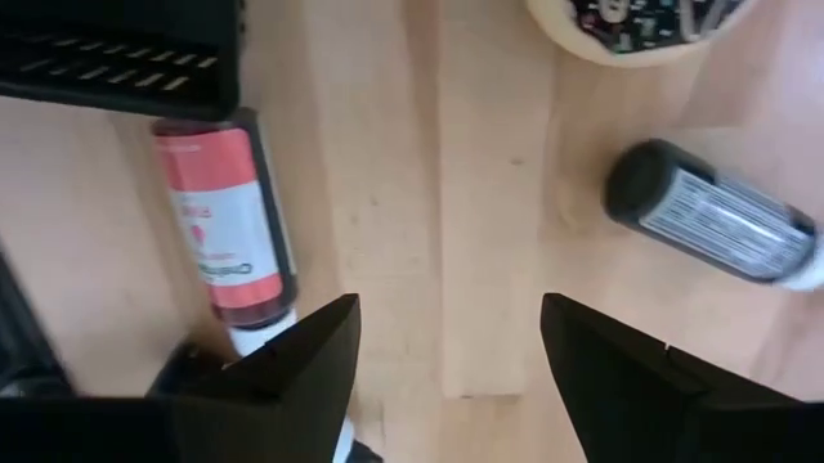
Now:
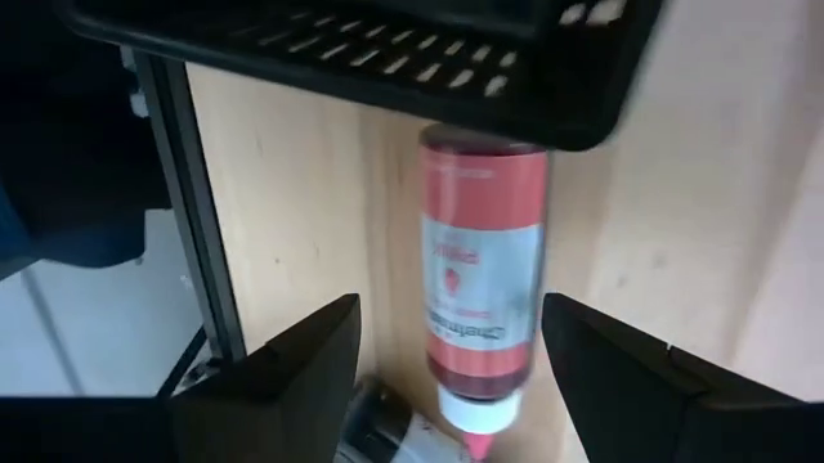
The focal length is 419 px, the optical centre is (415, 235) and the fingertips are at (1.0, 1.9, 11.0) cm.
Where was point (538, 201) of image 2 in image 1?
[248, 164]
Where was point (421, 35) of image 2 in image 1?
[132, 48]
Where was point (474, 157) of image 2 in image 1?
[185, 137]
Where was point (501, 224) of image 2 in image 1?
[222, 184]
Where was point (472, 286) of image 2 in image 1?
[213, 234]
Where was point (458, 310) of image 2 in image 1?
[210, 256]
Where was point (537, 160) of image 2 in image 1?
[233, 133]
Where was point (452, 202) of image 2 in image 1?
[180, 173]
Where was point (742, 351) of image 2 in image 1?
[446, 257]
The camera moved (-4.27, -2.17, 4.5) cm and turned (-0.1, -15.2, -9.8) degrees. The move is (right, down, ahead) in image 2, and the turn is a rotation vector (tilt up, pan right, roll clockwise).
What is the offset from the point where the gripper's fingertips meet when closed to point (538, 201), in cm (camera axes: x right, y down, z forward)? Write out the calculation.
Match in image 1: (248, 164)
Lens distortion: small
With the camera's turn undone = (248, 164) rotated by (0.1, 15.2, 9.8) degrees = (380, 151)
Shift in x = 380 − 538 = -158 px
Pixels from centre = 380 − 415 = -35 px
Depth = (focal length × move right − pixels from centre × move ahead) ÷ shift = (419 × (-4.27) − (-35) × 4.5) ÷ (-158) = (-1789.13 − (-157.5)) ÷ (-158) = -1631.63 ÷ (-158) = 10.3 cm
Right of the camera = (x − centre x) × depth ÷ focal length = (538 − 415) × 10.3 ÷ 419 = 3.0 cm
Down from the camera = (y − centre y) × depth ÷ focal length = (201 − 235) × 10.3 ÷ 419 = -0.8 cm
Offset = (right, down, depth) − fingertips = (3.0, -0.8, 10.3) − (1.0, 1.9, 11.0) = (2.0, -2.7, -0.7) cm
If I closed now, would that point be between the fingertips? no
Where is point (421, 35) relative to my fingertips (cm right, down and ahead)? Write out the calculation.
Match in image 1: (132, 48)
Lens distortion: small
With the camera's turn undone = (132, 48) rotated by (0.1, 15.2, 9.8) degrees = (302, 38)
Shift in x = 302 − 421 = -119 px
Pixels from centre = 302 − 415 = -113 px
Depth = (focal length × move right − pixels from centre × move ahead) ÷ shift = (419 × (-4.27) − (-113) × 4.5) ÷ (-119) = (-1789.13 − (-508.5)) ÷ (-119) = -1280.63 ÷ (-119) = 10.8 cm
Right of the camera = (x − centre x) × depth ÷ focal length = (421 − 415) × 10.8 ÷ 419 = 0.2 cm
Down from the camera = (y − centre y) × depth ÷ focal length = (35 − 235) × 10.8 ÷ 419 = -5.2 cm
Offset = (right, down, depth) − fingertips = (0.2, -5.2, 10.8) − (1.0, 1.9, 11.0) = (-0.8, -7.1, -0.2) cm
If I closed now, would that point be between the fingertips? no
